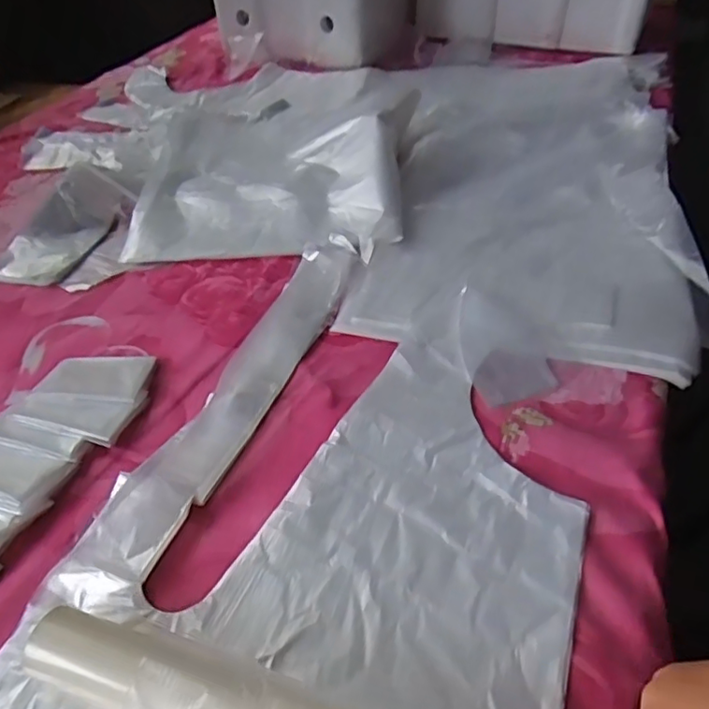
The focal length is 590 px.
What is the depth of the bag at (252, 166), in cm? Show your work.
Endpoints: (122, 259), (416, 91)
Real span ≈ 41.4 cm
Span in the image = √((416 - 122)² + (259 - 91)²) = 339 px
Distance from the camera = focal length × real span / span in the image = 590 × 41.4 / 339 = 72.1 cm
